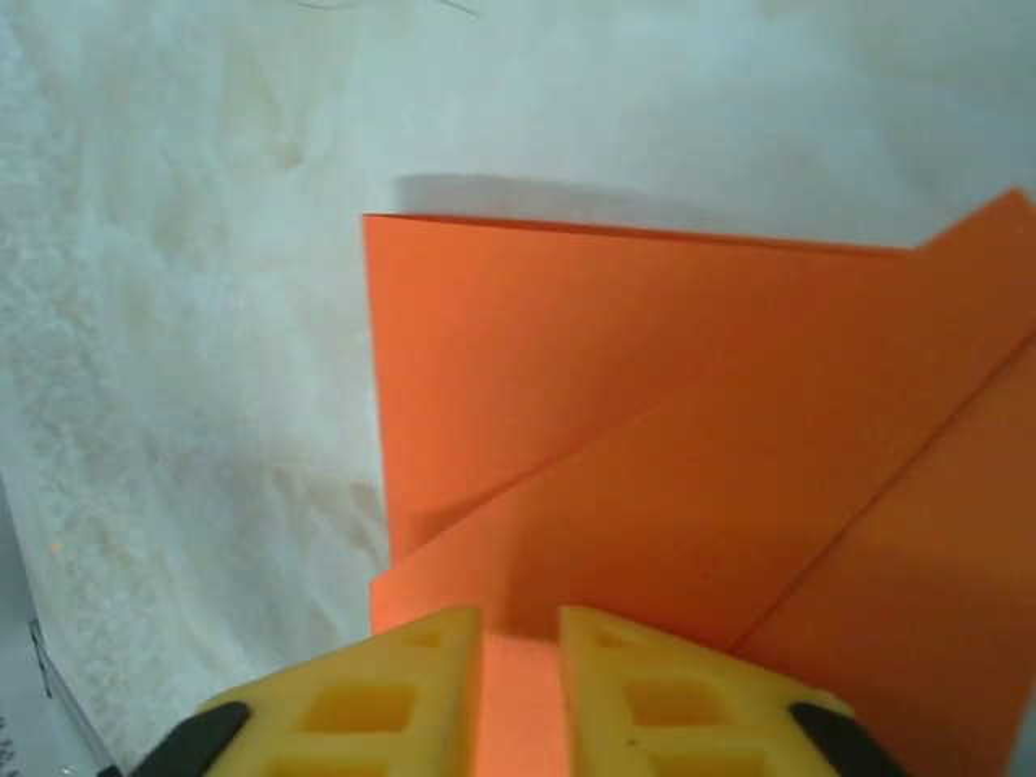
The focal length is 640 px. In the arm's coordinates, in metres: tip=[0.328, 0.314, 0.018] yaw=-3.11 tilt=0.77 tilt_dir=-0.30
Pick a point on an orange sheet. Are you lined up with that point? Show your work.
Orange sheet: pixel (703, 513)
Spot straight below the gripper: (525, 634)
Error right in the picture ≈ 0.026 m
Error up in the picture ≈ 0.026 m
Picture right, in the arm's axes = (cos(yaw), sin(yaw)) = (cos(-3.11), sin(-3.11)) = (-1.000, -0.032)
Picture up, in the arm's axes = (-sin(yaw), cos(yaw)) = (0.032, -1.000)
Move = error right · picture right + error up · picture up = 0.026 · (-1.000, -0.032) + 0.026 · (0.032, -1.000) = (-0.025, -0.027) m
Target = tip + move = (0.328, 0.314) + (-0.025, -0.027) = (0.303, 0.287) m
Distance to move = √((-0.025)² + (-0.027)²) = 0.037 m
Lined up (within 0.02 m)? 0.037 ≥ 0.02, so no
